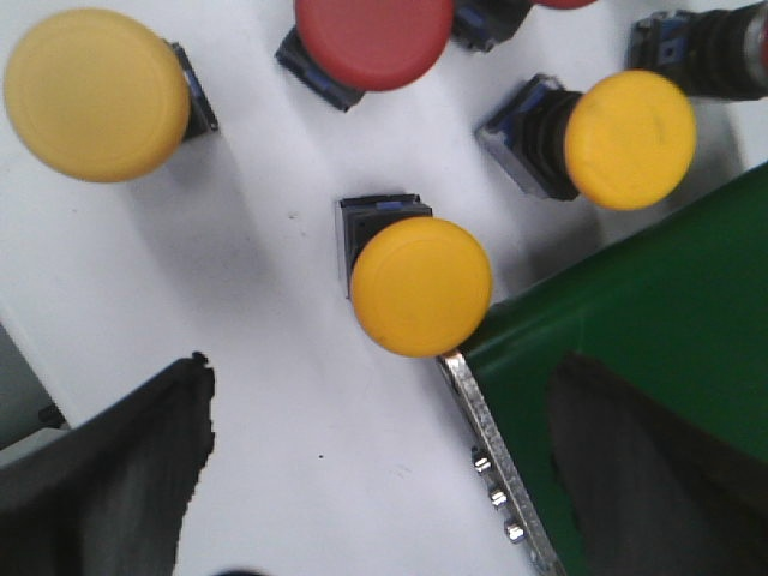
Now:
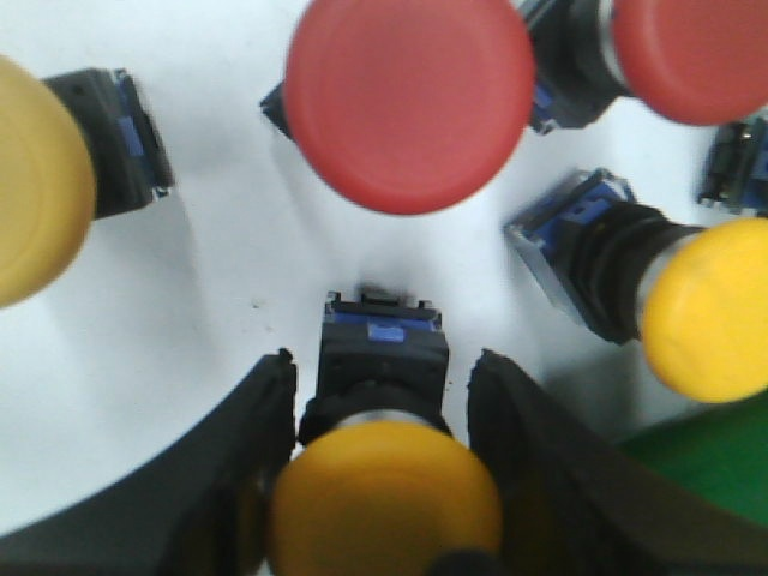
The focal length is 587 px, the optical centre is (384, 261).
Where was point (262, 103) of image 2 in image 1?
[276, 54]
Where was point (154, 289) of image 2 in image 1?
[214, 213]
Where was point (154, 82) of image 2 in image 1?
[195, 54]
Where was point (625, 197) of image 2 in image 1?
[556, 88]
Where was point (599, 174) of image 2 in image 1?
[537, 78]
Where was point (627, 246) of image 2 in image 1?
[556, 116]
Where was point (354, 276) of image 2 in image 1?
[362, 188]
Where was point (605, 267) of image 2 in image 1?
[544, 135]
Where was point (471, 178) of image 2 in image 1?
[423, 57]
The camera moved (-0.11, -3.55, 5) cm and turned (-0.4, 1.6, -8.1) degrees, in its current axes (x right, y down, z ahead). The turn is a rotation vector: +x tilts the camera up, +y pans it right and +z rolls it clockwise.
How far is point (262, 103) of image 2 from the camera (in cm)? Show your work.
Same point in image 1: (276, 54)
Lens distortion: small
Without the rotation = (276, 54) rotated by (0.4, -1.6, 8.1) degrees = (290, 34)
Disparity in y = 34 - 103 = -69 px
Pixels from centre = 34 - 261 = -227 px
Depth = (focal length · move down - pixels from centre · move ahead) / disparity = (587 · (-3.55) - (-227) · 5) / (-69) = (-2083.85 - (-1135)) / (-69) = -948.85 / (-69) = 13.8 cm
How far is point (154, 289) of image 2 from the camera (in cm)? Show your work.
Same point in image 1: (214, 213)
Lens distortion: small
Without the rotation = (214, 213) rotated by (0.4, -1.6, 8.1) degrees = (205, 184)
Disparity in y = 184 - 289 = -105 px
Pixels from centre = 184 - 261 = -77 px
Depth = (focal length · move down - pixels from centre · move ahead) / disparity = (587 · (-3.55) - (-77) · 5) / (-105) = (-2083.85 - (-385)) / (-105) = -1698.85 / (-105) = 16.2 cm
